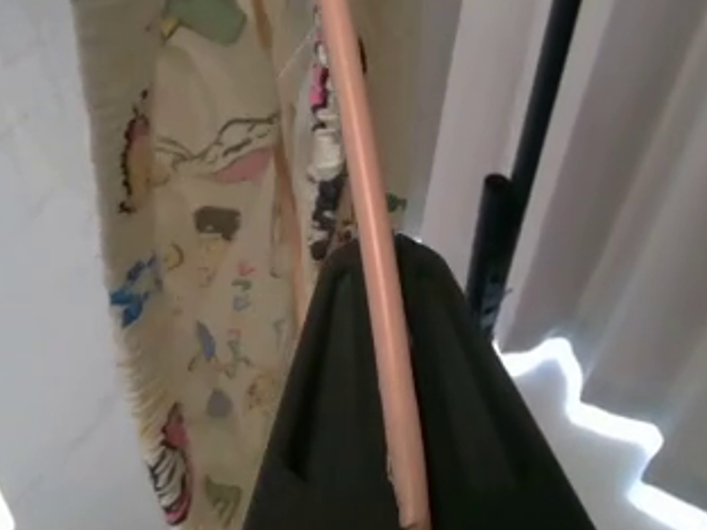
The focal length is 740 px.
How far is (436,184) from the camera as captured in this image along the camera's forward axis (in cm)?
147.6

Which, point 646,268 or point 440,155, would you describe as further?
point 440,155

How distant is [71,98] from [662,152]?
1.531m

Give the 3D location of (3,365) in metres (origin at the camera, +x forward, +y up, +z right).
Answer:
(1.401, -0.198, -0.685)

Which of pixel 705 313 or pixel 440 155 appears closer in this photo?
pixel 705 313

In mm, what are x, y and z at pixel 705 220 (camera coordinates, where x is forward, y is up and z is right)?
(1059, 62, 499)

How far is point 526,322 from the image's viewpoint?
4.568ft

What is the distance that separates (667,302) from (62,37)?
1854 mm

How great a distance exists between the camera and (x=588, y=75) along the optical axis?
105.0cm

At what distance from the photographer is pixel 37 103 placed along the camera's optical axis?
196.7 centimetres

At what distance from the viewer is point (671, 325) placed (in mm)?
1182

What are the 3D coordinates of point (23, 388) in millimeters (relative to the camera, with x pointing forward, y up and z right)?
(1367, -236, -628)

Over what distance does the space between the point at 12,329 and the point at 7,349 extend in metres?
0.049

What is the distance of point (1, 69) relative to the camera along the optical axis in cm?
207.3

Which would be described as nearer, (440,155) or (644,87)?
(644,87)

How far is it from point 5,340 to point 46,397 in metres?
0.174

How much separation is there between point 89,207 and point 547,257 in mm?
1045

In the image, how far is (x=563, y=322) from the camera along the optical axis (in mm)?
1383

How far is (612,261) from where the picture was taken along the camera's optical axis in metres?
1.243

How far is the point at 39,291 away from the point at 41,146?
0.494m

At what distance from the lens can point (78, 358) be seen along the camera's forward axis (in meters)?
1.420
